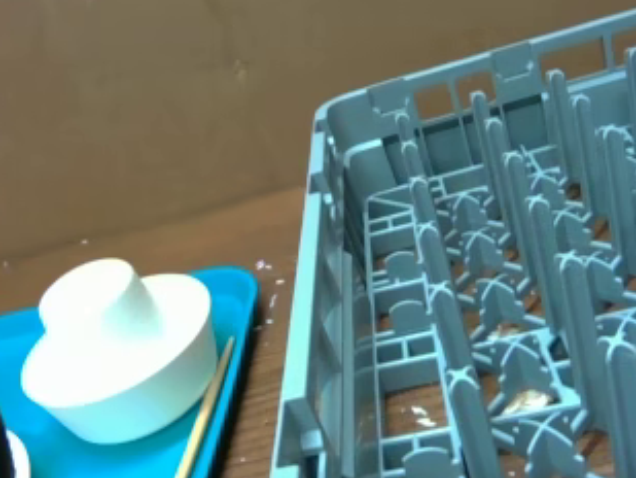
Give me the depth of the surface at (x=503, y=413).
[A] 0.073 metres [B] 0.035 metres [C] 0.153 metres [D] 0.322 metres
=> [D] 0.322 metres
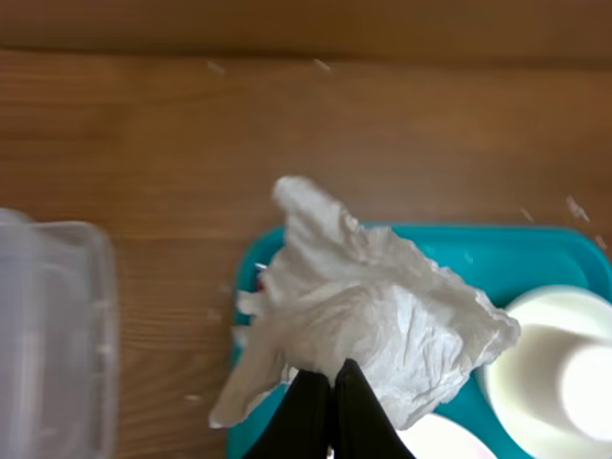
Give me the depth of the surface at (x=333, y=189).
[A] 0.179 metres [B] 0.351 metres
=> [B] 0.351 metres
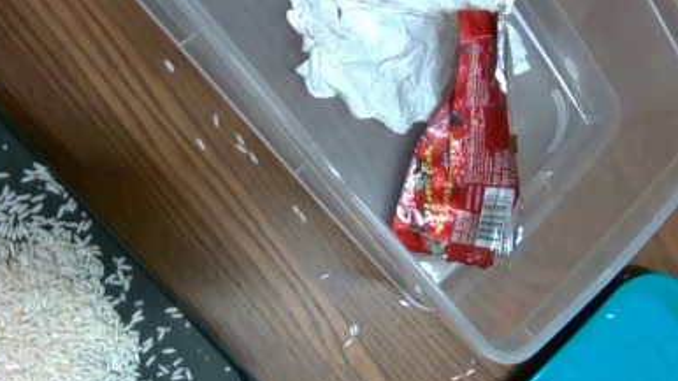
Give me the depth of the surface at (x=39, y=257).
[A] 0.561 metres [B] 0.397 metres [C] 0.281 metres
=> [C] 0.281 metres
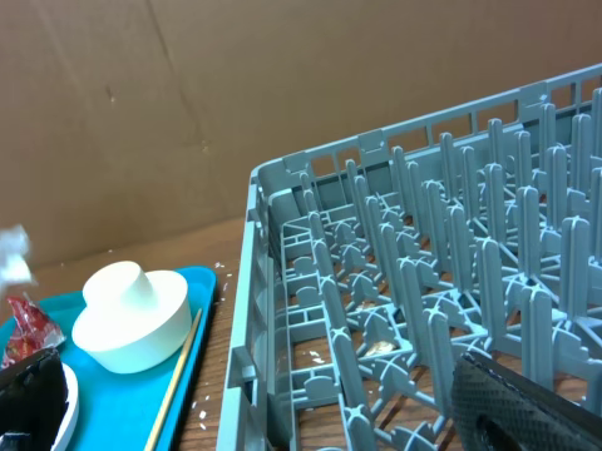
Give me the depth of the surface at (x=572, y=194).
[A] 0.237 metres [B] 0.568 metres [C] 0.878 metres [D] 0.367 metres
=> [D] 0.367 metres
